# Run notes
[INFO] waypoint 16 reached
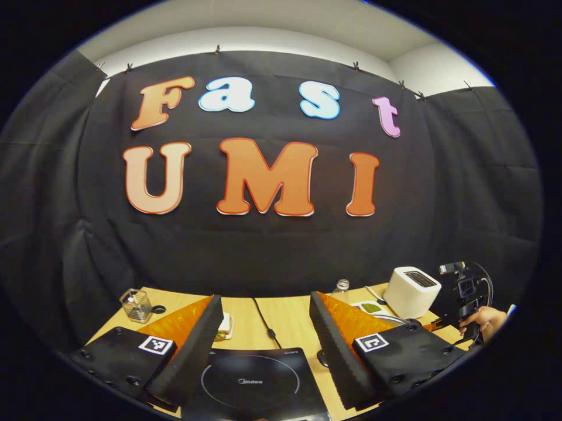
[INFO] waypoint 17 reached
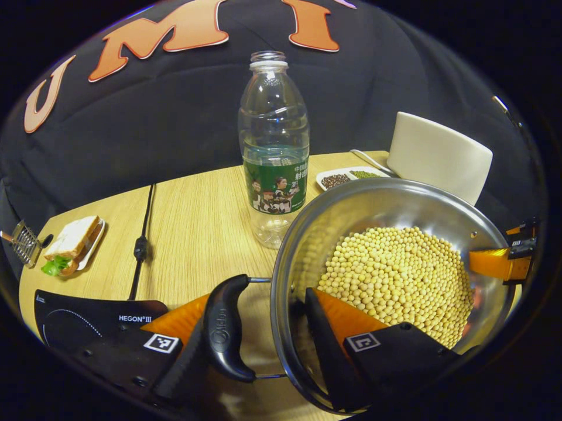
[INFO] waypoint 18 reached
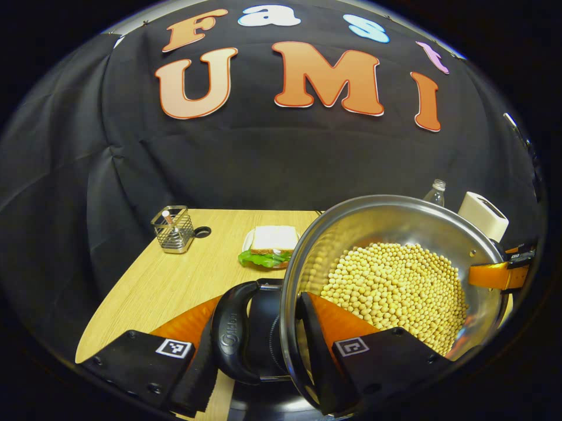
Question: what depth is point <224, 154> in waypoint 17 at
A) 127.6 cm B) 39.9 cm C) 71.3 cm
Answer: B

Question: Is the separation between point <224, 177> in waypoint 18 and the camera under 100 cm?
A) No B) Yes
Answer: B

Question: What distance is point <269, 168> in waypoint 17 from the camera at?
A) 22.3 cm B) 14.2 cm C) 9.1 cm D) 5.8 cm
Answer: B

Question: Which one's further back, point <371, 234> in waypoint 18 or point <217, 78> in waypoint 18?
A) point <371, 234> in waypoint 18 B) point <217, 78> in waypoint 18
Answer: B

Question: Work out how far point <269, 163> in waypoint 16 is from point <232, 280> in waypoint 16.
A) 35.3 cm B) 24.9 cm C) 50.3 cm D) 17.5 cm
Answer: C

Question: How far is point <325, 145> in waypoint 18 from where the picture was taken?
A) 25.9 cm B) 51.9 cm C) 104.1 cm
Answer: B

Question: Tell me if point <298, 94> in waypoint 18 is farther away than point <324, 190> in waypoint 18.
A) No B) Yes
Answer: A

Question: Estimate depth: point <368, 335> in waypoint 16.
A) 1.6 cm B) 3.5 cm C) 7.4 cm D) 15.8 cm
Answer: C

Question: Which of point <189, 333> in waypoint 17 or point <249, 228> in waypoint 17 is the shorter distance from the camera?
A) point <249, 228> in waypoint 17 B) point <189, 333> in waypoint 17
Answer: B

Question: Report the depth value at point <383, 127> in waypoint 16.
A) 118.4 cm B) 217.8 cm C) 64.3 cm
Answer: C

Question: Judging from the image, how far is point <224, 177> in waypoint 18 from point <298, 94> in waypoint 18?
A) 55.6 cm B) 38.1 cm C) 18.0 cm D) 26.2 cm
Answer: B

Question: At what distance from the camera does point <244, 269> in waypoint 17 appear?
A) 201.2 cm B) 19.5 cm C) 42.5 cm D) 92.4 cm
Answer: B

